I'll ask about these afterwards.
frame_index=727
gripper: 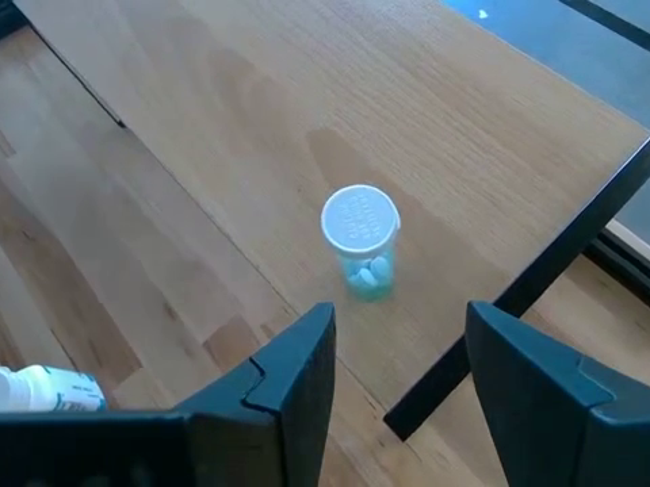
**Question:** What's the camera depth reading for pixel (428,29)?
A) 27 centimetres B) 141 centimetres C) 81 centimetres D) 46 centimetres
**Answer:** A

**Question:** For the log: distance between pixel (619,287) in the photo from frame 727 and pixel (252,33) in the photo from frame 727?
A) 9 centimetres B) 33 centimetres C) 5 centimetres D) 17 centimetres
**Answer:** B

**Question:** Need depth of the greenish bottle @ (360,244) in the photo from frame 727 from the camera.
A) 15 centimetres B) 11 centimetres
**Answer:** A

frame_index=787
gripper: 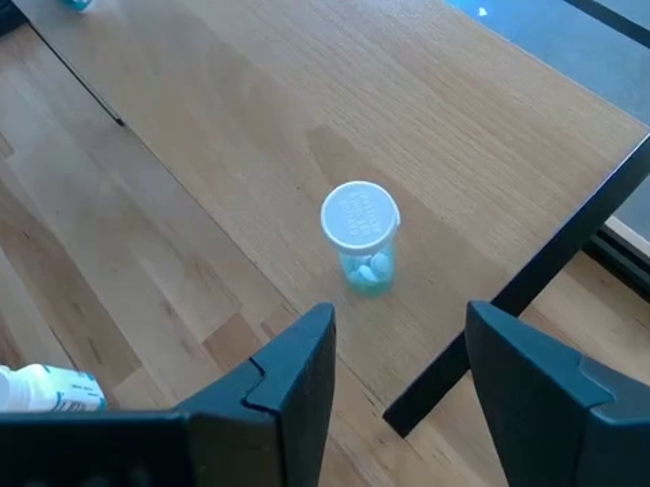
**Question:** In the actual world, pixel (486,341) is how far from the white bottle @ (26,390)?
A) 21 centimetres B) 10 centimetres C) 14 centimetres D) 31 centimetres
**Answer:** D

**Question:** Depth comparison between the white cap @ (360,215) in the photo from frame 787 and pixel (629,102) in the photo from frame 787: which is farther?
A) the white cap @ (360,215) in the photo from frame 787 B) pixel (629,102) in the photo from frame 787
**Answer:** B

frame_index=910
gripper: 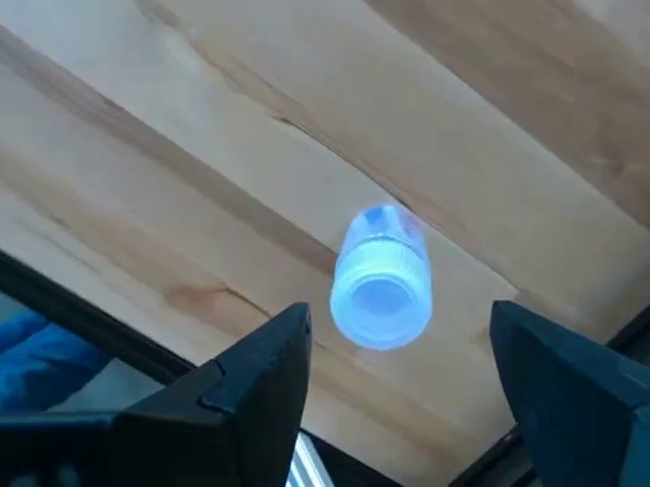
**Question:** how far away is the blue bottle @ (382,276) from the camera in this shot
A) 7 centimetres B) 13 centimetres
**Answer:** B

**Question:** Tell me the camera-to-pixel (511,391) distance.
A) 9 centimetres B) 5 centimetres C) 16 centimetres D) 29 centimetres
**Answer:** A

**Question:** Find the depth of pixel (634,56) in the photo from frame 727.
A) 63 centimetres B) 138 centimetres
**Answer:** B

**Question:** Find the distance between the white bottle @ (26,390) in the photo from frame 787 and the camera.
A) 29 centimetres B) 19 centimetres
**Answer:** A

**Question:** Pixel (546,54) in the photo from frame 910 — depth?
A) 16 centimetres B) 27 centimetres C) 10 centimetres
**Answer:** A

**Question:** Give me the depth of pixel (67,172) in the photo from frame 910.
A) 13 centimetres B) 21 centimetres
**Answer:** B

